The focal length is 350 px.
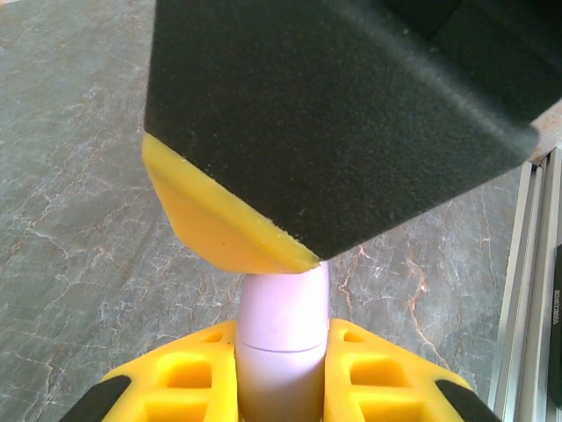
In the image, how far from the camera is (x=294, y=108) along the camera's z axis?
0.048m

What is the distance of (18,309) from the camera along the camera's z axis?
242 millimetres

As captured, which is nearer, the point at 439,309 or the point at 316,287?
the point at 316,287

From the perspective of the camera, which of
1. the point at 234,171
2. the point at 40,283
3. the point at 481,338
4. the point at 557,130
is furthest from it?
the point at 557,130

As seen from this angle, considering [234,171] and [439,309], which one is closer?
[234,171]

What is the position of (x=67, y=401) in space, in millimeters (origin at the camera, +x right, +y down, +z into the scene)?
(-133, 120, 216)

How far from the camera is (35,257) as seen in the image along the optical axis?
266 mm

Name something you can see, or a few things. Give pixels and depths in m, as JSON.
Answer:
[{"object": "edge rail", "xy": [527, 290], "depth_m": 0.356}]

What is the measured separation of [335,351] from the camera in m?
0.071

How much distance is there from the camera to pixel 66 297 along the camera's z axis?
0.253 m

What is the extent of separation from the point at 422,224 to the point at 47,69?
465 mm

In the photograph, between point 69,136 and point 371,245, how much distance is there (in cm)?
32.1

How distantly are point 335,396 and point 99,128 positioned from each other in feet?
1.248

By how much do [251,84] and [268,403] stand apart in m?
0.060

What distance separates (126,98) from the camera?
1.304 feet

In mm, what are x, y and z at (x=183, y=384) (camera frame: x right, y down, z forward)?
(-19, 35, 70)

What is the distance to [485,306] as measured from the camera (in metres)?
0.327

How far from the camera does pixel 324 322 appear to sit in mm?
73
